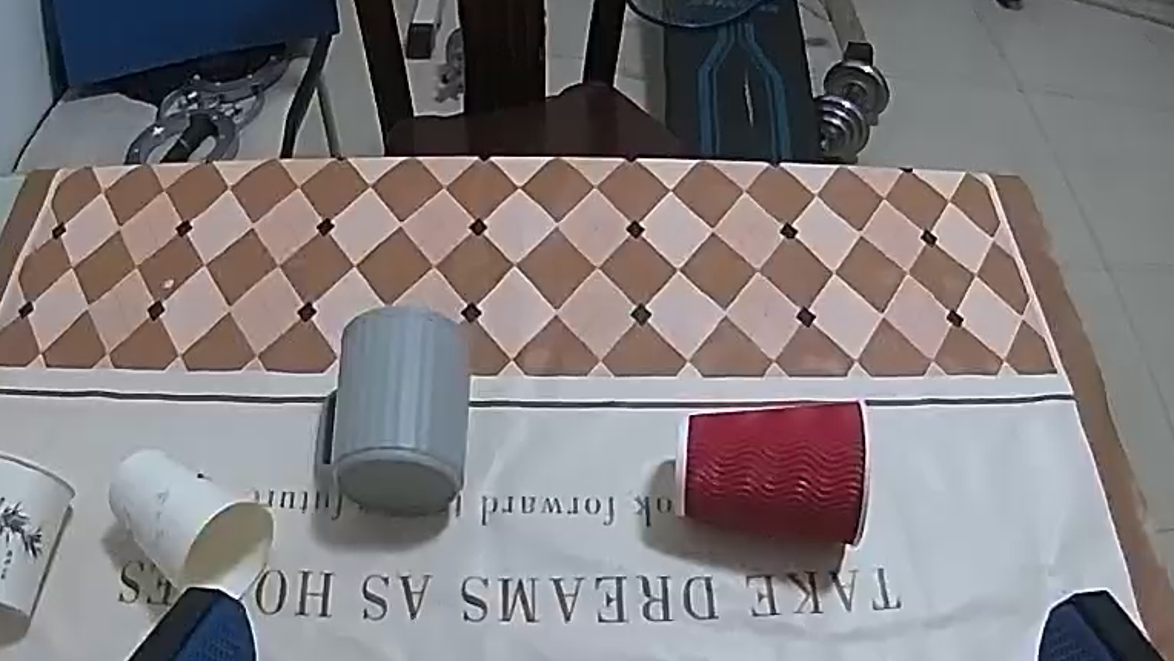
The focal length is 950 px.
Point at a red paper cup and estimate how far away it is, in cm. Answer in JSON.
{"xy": [784, 474], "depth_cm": 52.6}
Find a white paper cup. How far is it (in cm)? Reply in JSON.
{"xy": [16, 501], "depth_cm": 47.0}
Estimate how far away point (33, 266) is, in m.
0.65
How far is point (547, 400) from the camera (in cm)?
62.2
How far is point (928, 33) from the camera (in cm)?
226.2
